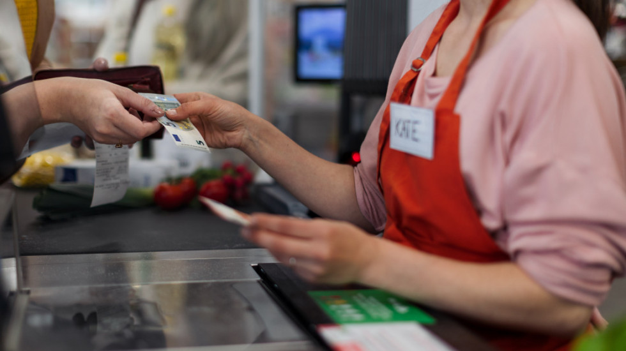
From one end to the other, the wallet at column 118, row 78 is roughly 0.6 ft.
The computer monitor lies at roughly 10.0 ft from the camera.
